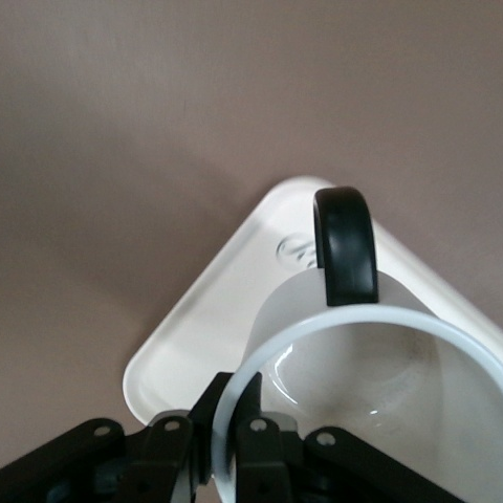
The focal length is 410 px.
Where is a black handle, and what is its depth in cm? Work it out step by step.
Position in the image: (345, 245)
Endpoints: (340, 188), (350, 304)
Size in pixels = sqrt((350 - 340)^2 + (304 - 188)^2) = 116 px
Physical size: about 3.9 cm
Distance = focal length * physical size / size in pixels = 410 * 3.9 / 116 = 13.8 cm
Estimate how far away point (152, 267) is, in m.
0.301
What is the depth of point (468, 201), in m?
0.292
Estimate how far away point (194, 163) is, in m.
0.292
